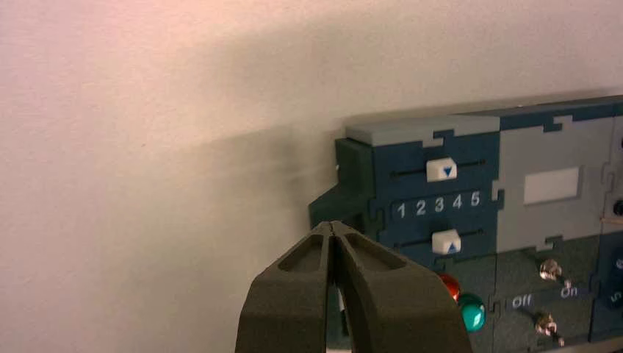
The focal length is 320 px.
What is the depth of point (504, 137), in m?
0.235
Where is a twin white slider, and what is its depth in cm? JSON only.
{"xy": [446, 241], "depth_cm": 23.0}
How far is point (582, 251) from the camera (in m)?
0.269
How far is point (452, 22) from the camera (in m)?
0.298
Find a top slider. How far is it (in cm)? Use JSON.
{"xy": [441, 169], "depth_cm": 21.7}
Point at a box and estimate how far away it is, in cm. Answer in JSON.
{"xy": [540, 158], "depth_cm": 24.5}
